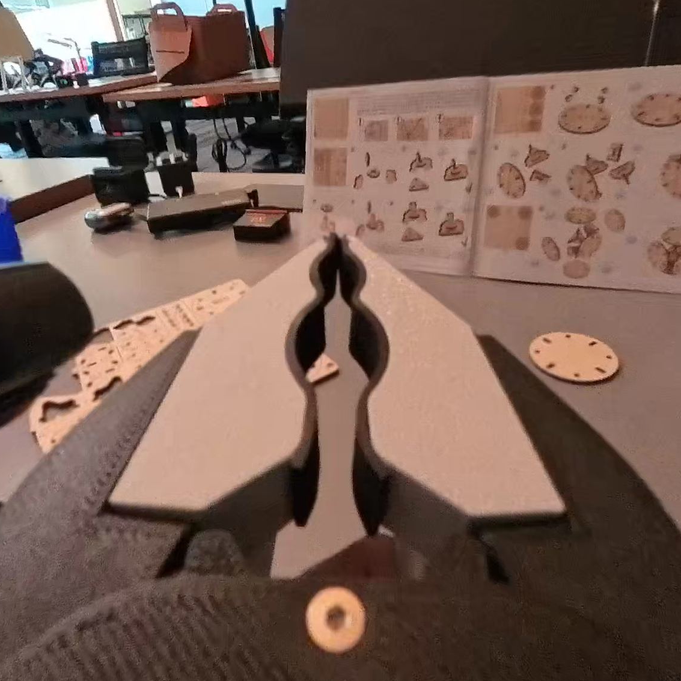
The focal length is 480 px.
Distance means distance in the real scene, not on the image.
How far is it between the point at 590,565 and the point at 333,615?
0.03m

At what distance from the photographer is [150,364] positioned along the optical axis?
89mm

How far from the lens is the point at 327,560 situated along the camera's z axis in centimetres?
22.9

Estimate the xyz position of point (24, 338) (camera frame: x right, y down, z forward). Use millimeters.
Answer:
(-62, -1, 95)

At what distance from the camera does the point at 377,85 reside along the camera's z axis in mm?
425

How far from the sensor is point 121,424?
78 mm

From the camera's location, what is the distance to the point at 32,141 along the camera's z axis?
9.480 feet

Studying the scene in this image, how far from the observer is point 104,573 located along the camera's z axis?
0.06m

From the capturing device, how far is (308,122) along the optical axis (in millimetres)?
467

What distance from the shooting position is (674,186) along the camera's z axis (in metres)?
0.36

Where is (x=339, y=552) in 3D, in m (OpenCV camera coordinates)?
(-0.001, 0.093, 0.232)

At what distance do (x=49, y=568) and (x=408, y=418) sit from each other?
0.05 m

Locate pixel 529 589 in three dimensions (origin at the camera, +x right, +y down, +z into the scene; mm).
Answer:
(22, 28, 60)

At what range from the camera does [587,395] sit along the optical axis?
296 millimetres
